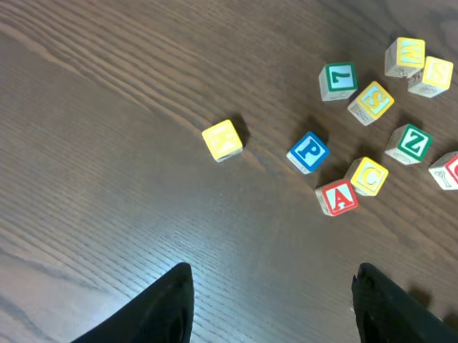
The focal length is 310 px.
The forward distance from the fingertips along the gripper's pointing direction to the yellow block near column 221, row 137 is 21.4 cm.
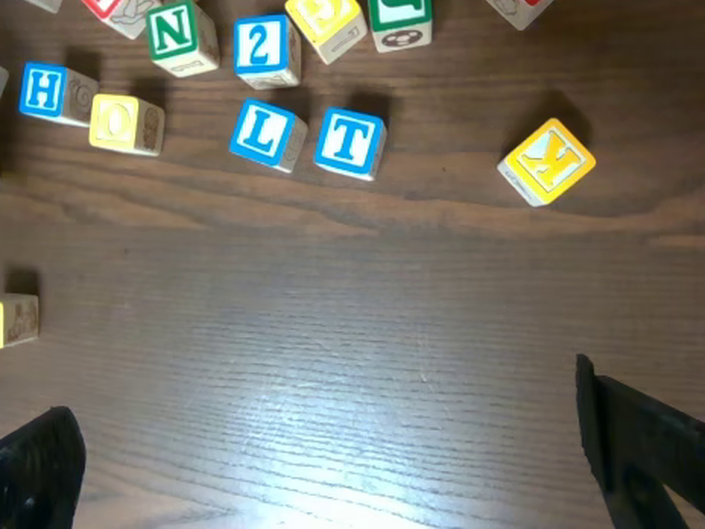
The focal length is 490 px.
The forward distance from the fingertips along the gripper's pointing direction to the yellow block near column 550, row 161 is 15.5 cm.
